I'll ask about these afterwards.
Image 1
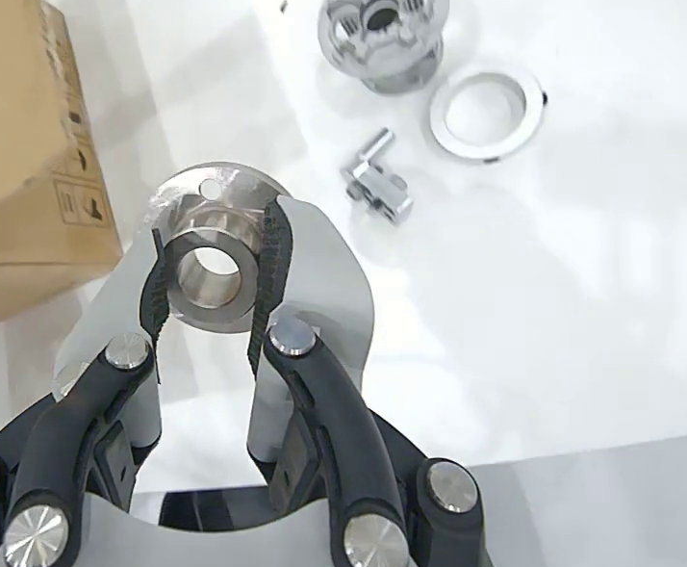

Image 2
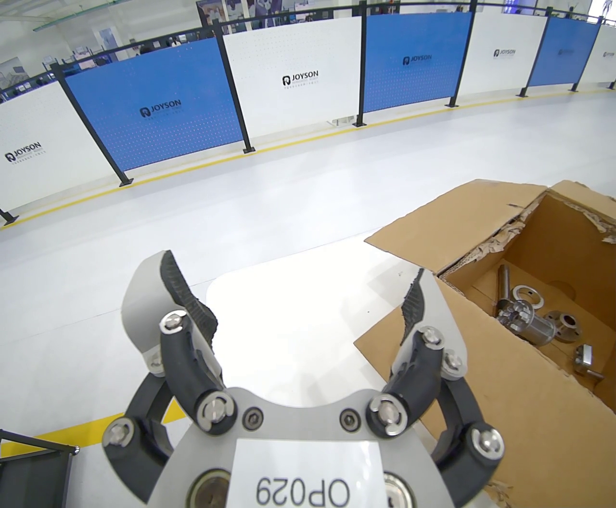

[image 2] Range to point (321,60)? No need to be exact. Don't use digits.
two thousand two hundred ninety-six millimetres
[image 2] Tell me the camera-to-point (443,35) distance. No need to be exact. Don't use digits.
two thousand four hundred sixteen millimetres
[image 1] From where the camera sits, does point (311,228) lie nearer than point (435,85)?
yes
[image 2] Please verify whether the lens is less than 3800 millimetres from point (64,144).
yes
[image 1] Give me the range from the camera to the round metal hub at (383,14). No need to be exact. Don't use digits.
two hundred five millimetres
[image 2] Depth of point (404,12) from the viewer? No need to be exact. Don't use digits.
two thousand one hundred eighty-seven millimetres
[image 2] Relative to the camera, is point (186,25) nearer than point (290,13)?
no
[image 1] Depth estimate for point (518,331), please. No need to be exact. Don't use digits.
two hundred fifty-four millimetres
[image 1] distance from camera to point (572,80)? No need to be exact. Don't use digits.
two hundred thirty-eight millimetres
